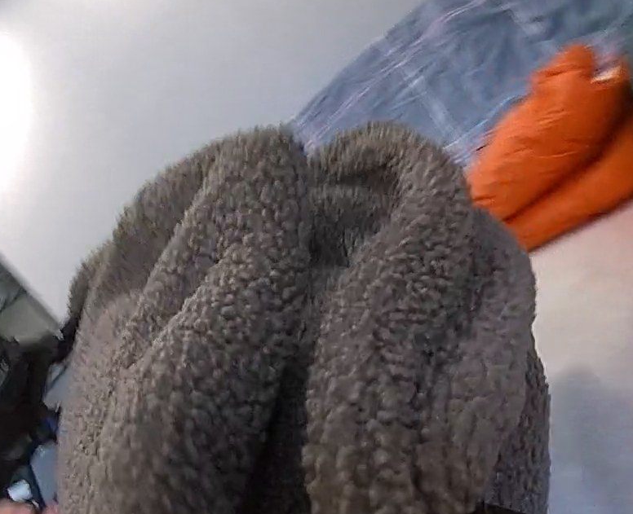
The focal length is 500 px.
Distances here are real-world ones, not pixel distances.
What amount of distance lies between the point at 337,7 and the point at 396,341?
139.1cm

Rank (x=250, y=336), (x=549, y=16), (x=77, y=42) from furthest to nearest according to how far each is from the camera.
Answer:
(x=77, y=42) > (x=549, y=16) > (x=250, y=336)

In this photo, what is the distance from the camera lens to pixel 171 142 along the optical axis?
1.585 meters

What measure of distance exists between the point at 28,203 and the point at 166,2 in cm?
102.2

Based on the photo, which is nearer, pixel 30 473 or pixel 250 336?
pixel 250 336

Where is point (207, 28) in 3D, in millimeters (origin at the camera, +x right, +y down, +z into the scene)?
(-354, -706, 1410)

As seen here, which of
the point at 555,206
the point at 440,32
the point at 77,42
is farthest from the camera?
the point at 77,42

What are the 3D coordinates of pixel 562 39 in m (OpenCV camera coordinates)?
(0.500, -0.498, 0.924)

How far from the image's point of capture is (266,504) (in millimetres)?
96

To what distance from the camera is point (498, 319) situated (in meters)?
0.102

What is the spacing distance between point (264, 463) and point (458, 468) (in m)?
0.042

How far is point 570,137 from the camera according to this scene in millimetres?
350

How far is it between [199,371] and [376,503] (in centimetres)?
4.4

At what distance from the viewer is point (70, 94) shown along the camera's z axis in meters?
1.616

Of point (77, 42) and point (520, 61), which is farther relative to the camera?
point (77, 42)

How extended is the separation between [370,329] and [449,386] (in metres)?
0.019

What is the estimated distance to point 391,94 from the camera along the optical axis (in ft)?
3.834

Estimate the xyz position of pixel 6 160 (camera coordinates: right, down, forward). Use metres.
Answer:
(-1.321, -0.458, 1.811)

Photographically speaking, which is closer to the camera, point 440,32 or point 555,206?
point 555,206

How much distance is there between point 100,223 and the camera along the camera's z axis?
1800mm

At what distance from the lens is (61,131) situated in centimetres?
168.5

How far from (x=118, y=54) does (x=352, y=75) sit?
0.843 metres

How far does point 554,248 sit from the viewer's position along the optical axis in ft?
1.240
